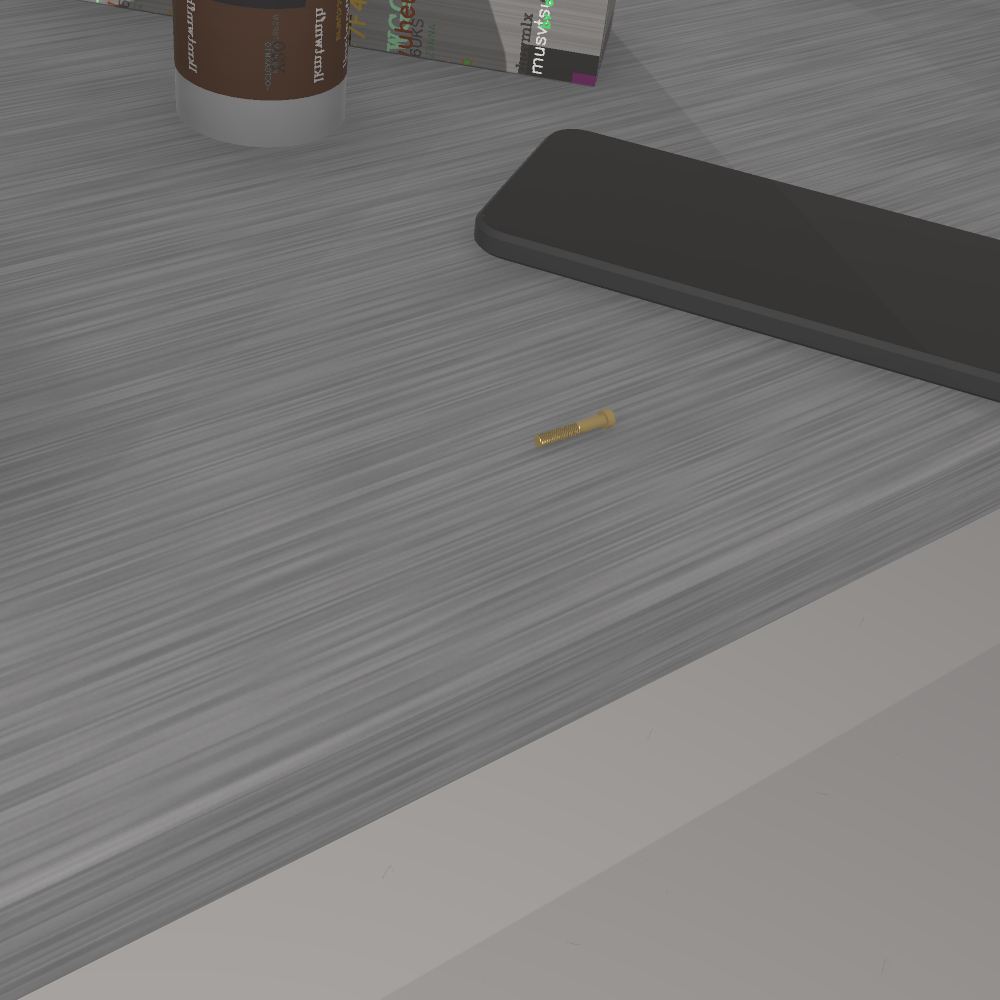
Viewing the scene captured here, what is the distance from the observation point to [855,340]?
383 millimetres

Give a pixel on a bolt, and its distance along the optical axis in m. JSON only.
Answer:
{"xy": [577, 428], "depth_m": 0.345}

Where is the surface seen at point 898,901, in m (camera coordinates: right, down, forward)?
(0.367, 0.370, 1.364)

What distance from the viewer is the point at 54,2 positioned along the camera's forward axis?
0.514 metres

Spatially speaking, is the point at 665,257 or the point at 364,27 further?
the point at 364,27

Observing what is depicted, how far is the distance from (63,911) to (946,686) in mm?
1460

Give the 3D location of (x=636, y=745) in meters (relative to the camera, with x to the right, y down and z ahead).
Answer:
(0.136, 0.245, 1.479)

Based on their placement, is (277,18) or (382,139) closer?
(277,18)

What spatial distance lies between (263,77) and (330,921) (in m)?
0.985

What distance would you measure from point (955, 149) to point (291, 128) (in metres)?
0.222

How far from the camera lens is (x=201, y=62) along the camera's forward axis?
0.434 metres

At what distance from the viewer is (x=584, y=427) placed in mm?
346

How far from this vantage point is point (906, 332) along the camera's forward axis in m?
0.385

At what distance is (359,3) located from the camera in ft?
1.643

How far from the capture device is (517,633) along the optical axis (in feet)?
0.968

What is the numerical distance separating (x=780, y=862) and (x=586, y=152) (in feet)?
3.488

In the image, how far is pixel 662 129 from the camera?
486mm

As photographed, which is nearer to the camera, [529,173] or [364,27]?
[529,173]
